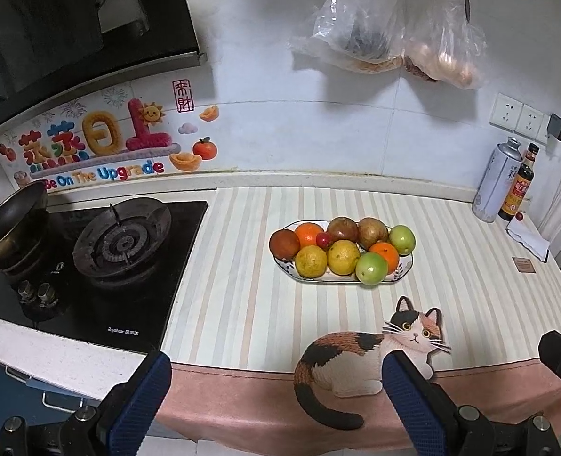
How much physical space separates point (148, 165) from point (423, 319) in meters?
0.75

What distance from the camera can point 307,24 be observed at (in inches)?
18.36

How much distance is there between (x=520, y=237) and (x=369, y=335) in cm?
56.4

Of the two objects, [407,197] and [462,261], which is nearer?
[462,261]

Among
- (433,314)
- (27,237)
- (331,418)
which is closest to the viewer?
(331,418)

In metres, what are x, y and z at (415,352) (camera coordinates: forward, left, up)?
(0.411, -0.229, -0.199)

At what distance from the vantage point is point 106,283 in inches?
20.46

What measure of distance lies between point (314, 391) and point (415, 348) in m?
0.19

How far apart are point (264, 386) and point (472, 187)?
0.75 metres

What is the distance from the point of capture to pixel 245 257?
0.57m

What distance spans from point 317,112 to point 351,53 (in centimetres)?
20.0

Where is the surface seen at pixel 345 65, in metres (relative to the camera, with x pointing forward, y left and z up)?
(0.491, -0.124, 0.321)

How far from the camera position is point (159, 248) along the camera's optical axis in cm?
59.0

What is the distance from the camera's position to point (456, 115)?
562mm

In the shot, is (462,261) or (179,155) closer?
(462,261)

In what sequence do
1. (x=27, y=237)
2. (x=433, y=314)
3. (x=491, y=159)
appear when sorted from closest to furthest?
(x=433, y=314), (x=27, y=237), (x=491, y=159)

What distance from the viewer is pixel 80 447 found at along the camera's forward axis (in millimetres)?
47

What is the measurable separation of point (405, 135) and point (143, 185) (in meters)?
0.69

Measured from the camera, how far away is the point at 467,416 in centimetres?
6.0

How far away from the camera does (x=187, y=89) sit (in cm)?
57.4

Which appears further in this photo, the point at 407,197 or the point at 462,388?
the point at 407,197

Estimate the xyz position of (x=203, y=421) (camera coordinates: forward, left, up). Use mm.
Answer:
(343, 115, -279)

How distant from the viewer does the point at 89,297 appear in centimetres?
49.5
